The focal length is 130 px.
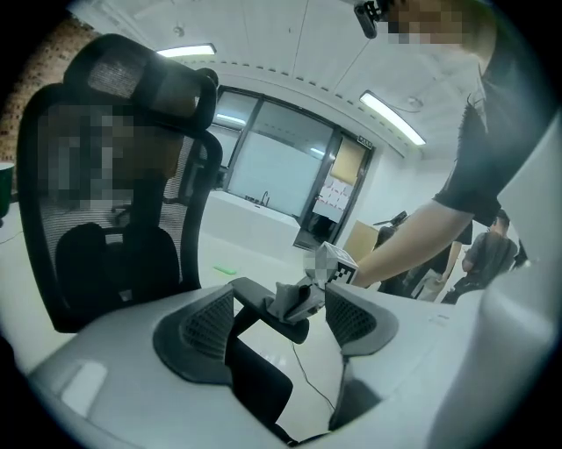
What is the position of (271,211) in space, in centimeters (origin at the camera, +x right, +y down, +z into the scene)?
(-15.8, -18.7, 235.6)

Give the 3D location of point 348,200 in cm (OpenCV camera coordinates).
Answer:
(146.6, -47.5, 267.9)

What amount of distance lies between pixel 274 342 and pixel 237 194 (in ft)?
8.23

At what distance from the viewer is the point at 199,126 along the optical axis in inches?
10.85

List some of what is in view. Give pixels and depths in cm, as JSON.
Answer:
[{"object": "cloth", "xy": [294, 300], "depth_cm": 27.7}]

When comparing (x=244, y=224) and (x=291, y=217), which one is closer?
(x=244, y=224)

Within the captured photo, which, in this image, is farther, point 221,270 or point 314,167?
point 314,167

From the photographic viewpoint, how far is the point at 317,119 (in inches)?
90.41

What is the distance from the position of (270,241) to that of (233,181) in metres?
1.52

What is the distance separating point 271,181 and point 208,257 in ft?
6.00

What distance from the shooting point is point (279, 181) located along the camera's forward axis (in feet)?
8.52

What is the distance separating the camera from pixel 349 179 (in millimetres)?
2578

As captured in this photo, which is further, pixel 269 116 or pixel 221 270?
pixel 269 116

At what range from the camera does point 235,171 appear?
2521 millimetres

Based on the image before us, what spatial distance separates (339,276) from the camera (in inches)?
8.91

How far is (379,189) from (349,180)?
65.8cm

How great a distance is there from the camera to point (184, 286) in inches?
14.07

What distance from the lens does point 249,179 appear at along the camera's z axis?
2569 millimetres
